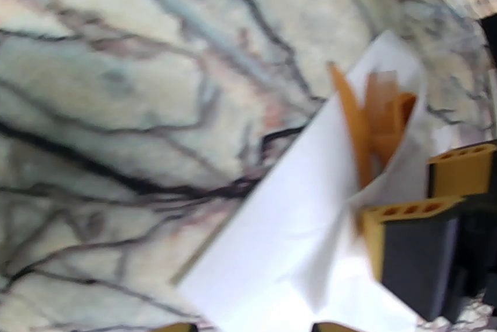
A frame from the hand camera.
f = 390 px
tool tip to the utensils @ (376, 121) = 14.9 cm
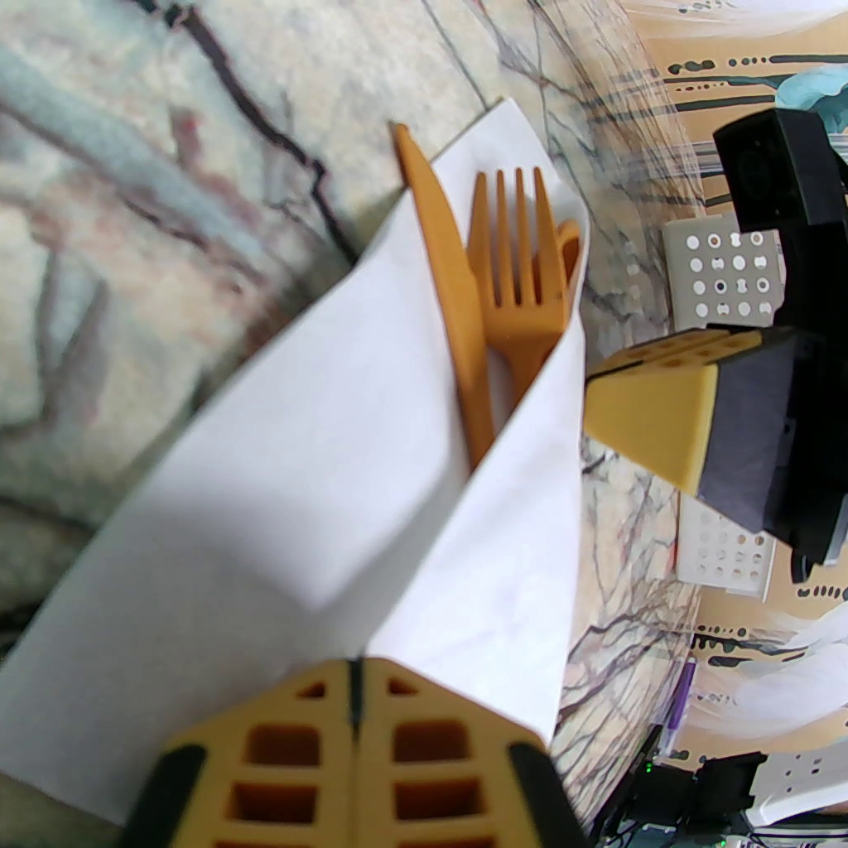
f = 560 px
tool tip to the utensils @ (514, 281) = 9.1 cm
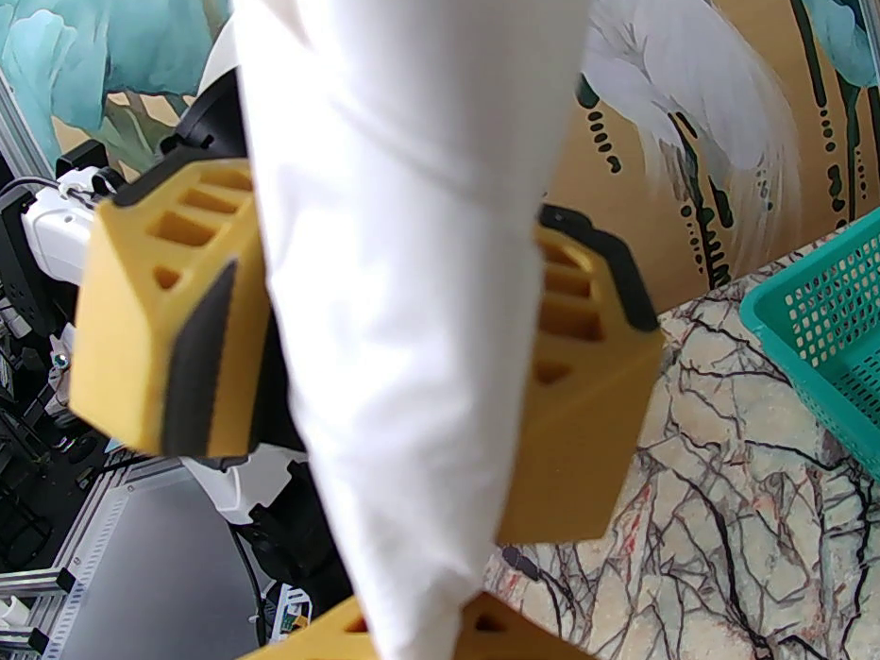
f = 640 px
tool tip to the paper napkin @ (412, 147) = 6.9 cm
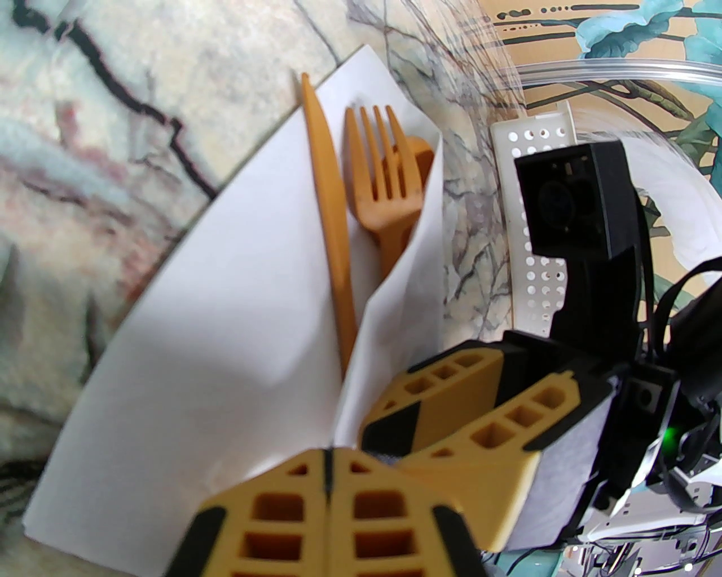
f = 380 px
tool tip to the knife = 6.6 cm
